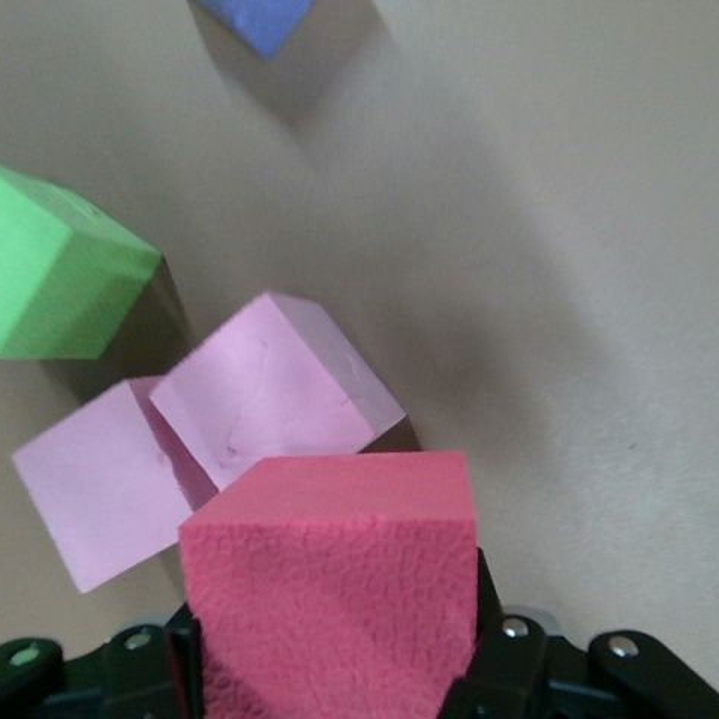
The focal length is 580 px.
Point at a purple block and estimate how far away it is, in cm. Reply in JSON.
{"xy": [276, 385], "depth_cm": 20.4}
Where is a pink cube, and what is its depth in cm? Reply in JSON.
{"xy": [330, 568], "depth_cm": 11.5}
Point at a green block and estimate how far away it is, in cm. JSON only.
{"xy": [17, 258], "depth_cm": 22.2}
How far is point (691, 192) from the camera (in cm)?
22.6
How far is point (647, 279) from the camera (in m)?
0.230
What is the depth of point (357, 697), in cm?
11.8
